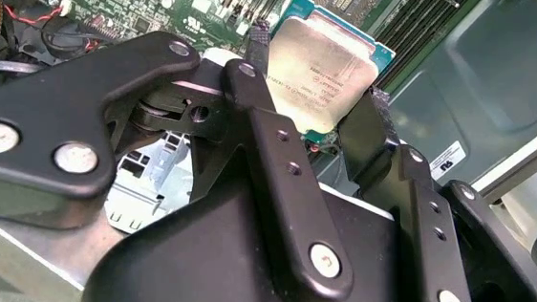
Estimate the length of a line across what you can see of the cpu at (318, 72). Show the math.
Physical span ≈ 4.2 cm
Opposite edges: (270, 41), (359, 99)
Apparent span = √((359 − 270)² + (99 − 41)²) = 106 px
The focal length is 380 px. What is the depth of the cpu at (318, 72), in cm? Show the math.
Distance from the camera = focal length × physical span ÷ apparent span = 380 × 4.2 ÷ 106 = 15.1 cm
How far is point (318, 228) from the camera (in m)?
0.07
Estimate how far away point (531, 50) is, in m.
0.23
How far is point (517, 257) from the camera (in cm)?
9.2
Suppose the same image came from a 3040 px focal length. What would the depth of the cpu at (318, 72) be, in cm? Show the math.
Distance from the camera = focal length × physical span ÷ apparent span = 3040 × 4.2 ÷ 106 = 120.5 cm
